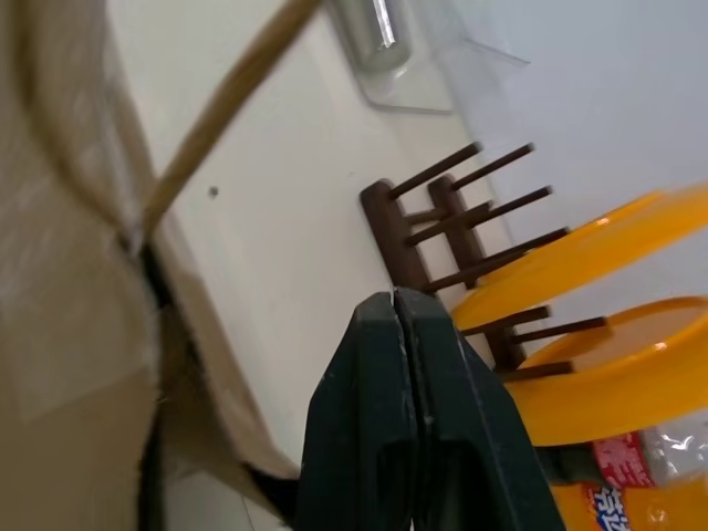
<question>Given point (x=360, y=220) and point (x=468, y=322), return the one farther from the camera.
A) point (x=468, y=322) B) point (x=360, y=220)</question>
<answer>B)</answer>
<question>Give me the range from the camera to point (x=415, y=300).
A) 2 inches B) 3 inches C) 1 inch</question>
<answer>B)</answer>
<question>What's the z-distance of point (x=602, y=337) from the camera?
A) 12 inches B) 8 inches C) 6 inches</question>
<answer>A)</answer>
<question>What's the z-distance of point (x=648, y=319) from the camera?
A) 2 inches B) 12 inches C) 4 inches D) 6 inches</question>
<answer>B)</answer>
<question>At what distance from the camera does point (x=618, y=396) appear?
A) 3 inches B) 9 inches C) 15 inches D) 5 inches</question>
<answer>B)</answer>
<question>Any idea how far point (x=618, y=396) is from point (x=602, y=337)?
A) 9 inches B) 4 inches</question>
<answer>B)</answer>
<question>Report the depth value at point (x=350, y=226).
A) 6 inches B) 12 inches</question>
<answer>B)</answer>
